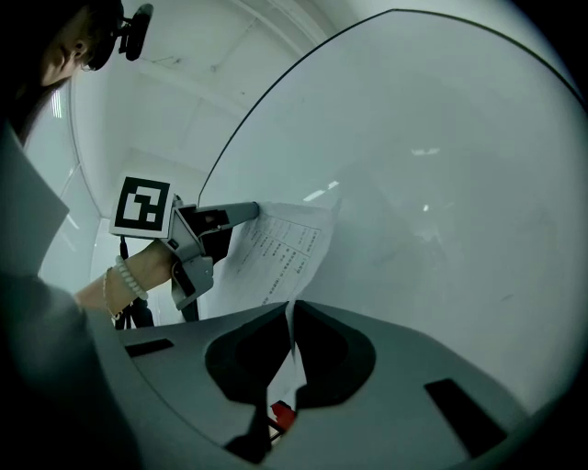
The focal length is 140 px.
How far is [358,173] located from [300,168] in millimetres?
83

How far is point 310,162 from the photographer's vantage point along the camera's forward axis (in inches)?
6.60

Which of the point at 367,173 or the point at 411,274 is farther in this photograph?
the point at 367,173

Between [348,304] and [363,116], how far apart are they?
203 millimetres

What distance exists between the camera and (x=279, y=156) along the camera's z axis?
0.720ft

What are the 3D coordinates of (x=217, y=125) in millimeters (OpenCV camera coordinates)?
(-1348, -1873, 1860)

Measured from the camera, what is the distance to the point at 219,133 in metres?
2.016

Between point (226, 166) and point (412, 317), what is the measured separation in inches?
22.76

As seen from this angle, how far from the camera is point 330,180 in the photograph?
0.144m

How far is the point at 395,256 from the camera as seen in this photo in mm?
91

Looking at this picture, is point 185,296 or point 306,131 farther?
point 306,131

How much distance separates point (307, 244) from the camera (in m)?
0.152

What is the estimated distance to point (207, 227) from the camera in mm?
163

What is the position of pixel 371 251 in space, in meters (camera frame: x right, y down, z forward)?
(0.062, 0.015, 0.104)

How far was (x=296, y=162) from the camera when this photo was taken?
0.613 feet

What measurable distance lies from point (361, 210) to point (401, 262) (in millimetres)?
54

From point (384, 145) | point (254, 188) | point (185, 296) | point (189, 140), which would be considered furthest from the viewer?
point (189, 140)

